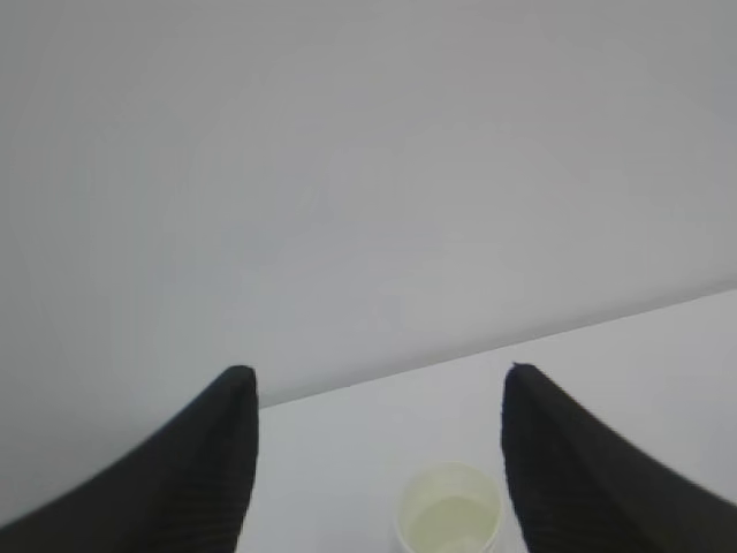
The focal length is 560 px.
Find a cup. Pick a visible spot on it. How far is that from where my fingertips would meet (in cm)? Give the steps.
Where the fingertips would meet: at (381, 425), depth ≈ 12.0 cm
Cup: at (449, 513), depth ≈ 38.7 cm
Forward = object depth - fingertip depth = 38.7 - 12.0 = 26.7 cm
Right of the fingertips ≈ 5.2 cm
Down from the fingertips ≈ 13.8 cm
Total distance = √(forward² + right² + down²) = √(26.7² + 5.2² + 13.8²) = 30.5 cm
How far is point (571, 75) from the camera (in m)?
0.488
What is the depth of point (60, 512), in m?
0.070
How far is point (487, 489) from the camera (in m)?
0.364
